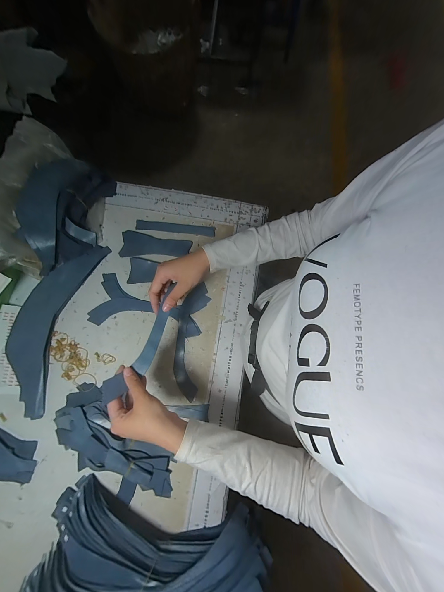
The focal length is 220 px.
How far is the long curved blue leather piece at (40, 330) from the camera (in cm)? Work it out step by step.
Endpoints: (96, 246), (26, 417)
Actual size ≈ 40.1 cm
Size in the image = sqrt((96 - 26)^2 + (417 - 246)^2) = 185 px
Distance = focal length * actual size / size in the image = 220 * 40.1 / 185 = 47.7 cm
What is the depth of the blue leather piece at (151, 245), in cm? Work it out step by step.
Endpoints: (123, 244), (192, 243)
Actual size ≈ 16.7 cm
Size in the image = sqrt((192 - 123)^2 + (244 - 243)^2) = 69 px
Distance = focal length * actual size / size in the image = 220 * 16.7 / 69 = 53.2 cm
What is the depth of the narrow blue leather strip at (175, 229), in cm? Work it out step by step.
Endpoints: (136, 224), (215, 232)
Actual size ≈ 19.7 cm
Size in the image = sqrt((215 - 136)^2 + (232 - 224)^2) = 79 px
Distance = focal length * actual size / size in the image = 220 * 19.7 / 79 = 54.9 cm
